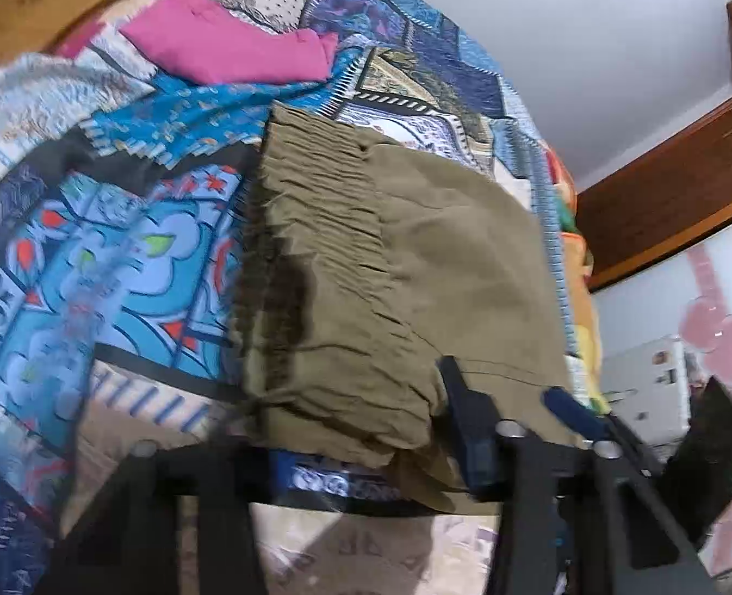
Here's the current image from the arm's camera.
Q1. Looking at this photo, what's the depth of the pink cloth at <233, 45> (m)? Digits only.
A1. 0.271

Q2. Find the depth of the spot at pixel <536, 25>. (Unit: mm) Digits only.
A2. 1029

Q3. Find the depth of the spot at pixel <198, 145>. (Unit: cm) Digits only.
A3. 19.3

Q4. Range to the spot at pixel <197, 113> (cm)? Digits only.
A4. 21.0

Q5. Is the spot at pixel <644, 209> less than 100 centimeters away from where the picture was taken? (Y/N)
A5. N

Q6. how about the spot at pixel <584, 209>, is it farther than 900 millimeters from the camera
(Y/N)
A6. Y

